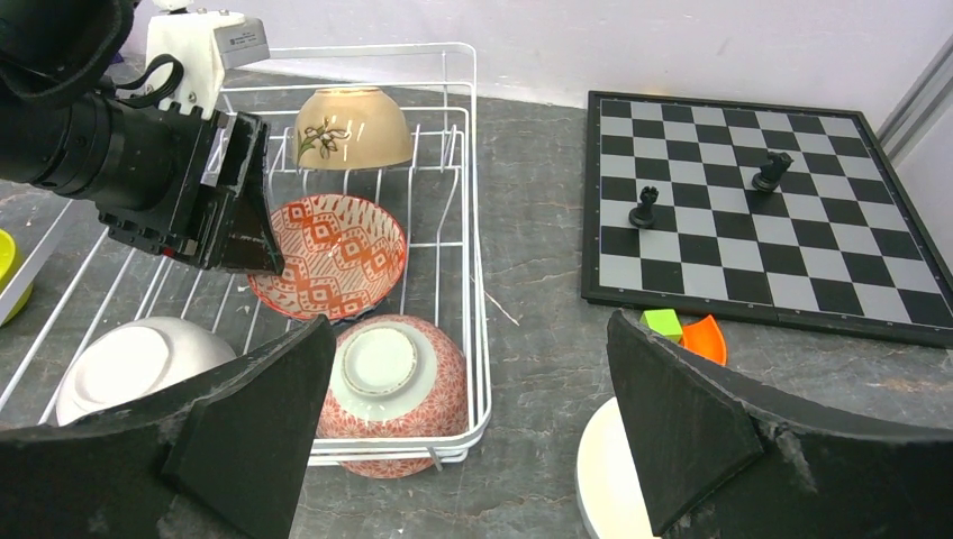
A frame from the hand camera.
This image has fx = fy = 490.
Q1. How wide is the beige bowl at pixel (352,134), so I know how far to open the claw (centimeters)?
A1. My estimate is 9.8 cm.

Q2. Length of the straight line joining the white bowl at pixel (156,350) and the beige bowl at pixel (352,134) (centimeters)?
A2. Looks like 22.4 cm.

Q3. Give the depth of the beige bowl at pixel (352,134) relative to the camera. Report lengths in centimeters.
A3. 41.8 cm from the camera.

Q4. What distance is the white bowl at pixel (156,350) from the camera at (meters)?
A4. 0.314 m or so.

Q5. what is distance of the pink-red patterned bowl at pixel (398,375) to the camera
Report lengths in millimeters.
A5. It's about 300 mm away.

